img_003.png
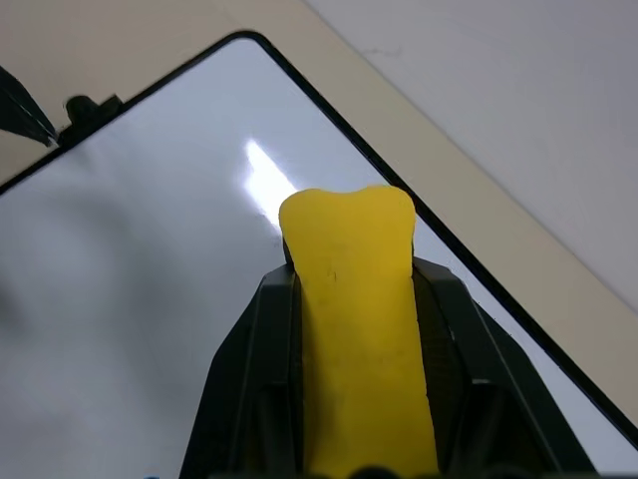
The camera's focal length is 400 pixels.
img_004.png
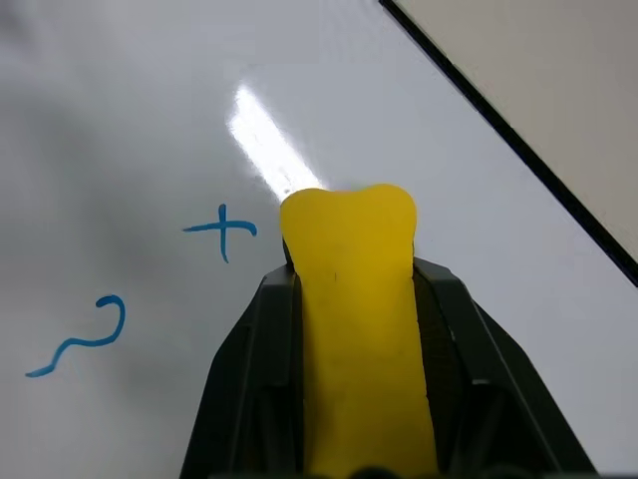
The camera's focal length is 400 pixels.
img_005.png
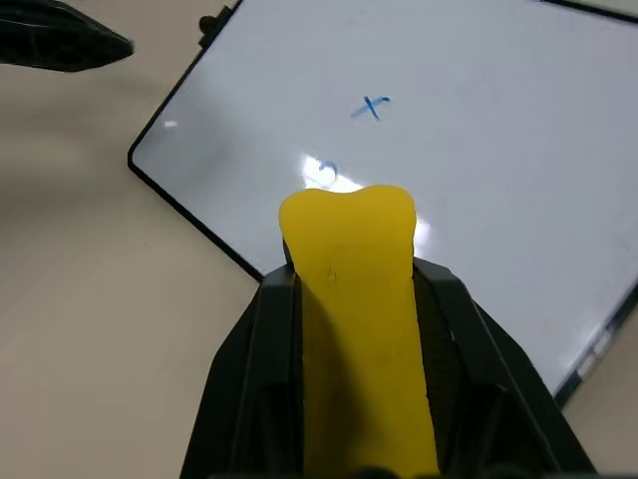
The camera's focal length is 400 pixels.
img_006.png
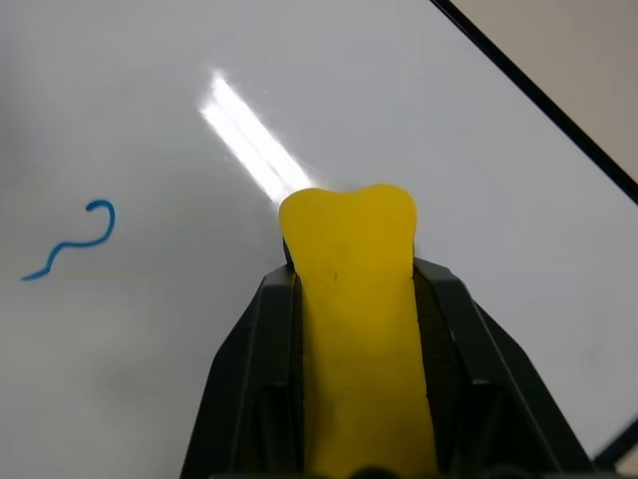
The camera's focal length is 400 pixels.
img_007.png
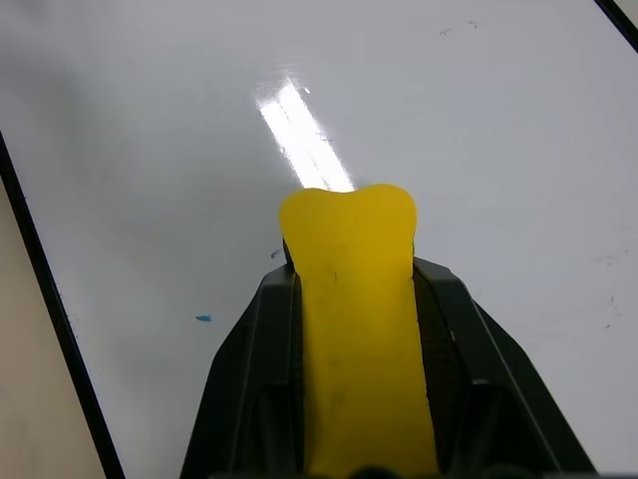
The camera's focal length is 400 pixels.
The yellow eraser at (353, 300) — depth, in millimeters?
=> 87 millimeters
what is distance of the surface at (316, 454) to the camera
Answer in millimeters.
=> 74 millimeters
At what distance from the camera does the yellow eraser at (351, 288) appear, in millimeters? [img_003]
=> 89 millimeters
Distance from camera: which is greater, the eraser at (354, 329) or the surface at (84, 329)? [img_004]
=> the surface at (84, 329)
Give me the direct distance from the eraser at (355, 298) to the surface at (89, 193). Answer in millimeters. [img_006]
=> 91 millimeters
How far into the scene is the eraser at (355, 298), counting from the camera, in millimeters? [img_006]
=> 87 millimeters
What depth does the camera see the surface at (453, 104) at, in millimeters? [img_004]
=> 133 millimeters
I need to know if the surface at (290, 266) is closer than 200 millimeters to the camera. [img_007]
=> yes
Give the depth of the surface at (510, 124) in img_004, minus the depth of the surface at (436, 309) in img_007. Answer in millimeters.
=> 55 millimeters
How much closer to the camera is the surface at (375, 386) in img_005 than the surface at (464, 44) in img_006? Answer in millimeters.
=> 45 millimeters
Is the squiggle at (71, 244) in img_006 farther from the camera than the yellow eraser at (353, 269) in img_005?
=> yes
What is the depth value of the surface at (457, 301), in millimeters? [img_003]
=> 77 millimeters
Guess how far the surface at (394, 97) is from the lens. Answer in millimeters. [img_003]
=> 197 millimeters
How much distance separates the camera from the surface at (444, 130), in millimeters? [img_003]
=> 196 millimeters
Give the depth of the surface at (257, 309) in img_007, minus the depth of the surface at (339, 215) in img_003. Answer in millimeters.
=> -22 millimeters
